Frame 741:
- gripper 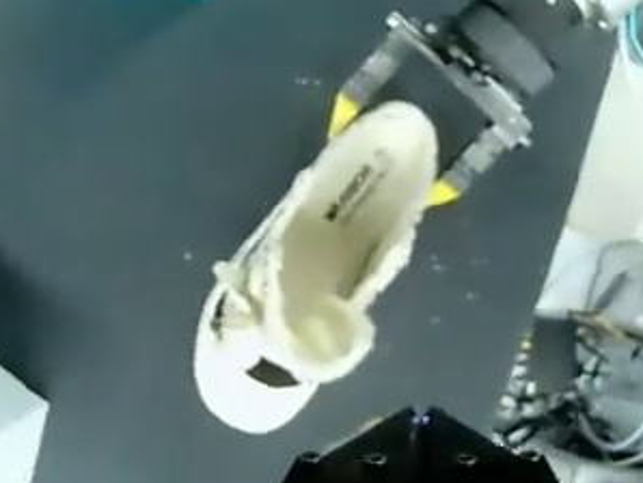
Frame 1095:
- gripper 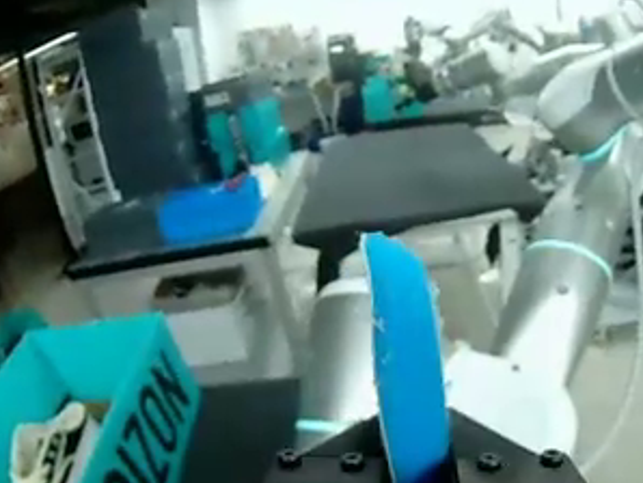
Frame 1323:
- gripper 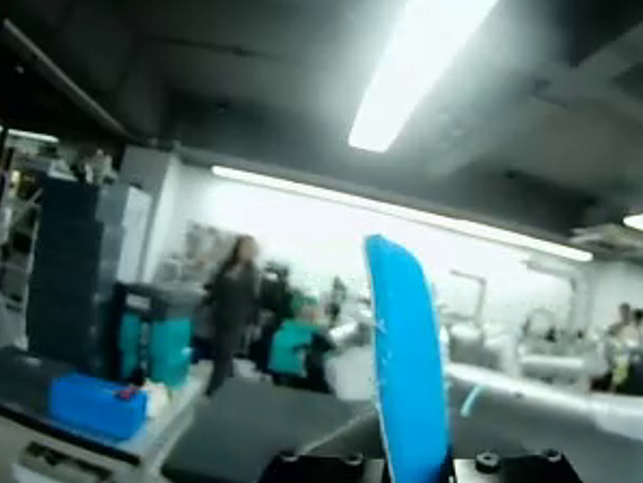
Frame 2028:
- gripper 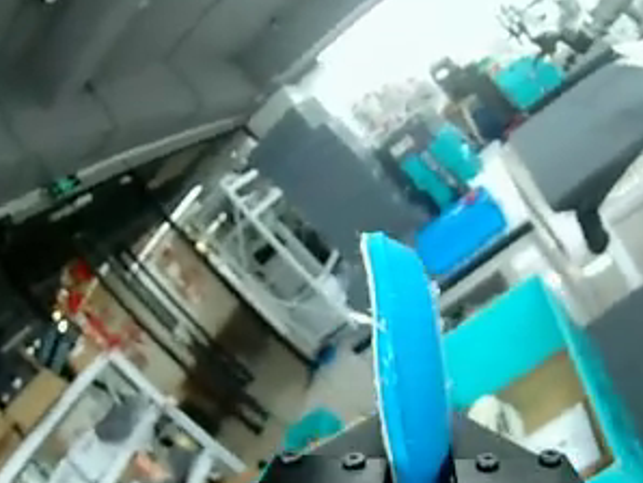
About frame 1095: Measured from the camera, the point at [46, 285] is 328.5 cm away.
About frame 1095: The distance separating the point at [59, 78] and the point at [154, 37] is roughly 290.8 cm.
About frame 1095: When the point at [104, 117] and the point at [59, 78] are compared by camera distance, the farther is the point at [59, 78].
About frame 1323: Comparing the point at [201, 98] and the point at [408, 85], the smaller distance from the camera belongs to the point at [408, 85].
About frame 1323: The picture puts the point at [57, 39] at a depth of 324.6 cm.
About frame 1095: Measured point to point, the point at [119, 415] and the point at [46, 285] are 352.9 cm apart.
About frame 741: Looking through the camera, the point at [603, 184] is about 126.7 cm away.
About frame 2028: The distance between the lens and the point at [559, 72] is 239.3 cm.
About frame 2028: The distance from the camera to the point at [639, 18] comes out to 110.0 cm.
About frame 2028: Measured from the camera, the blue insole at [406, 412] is 8.6 cm away.
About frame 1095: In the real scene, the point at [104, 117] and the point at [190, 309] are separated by 81.5 cm, point to point.
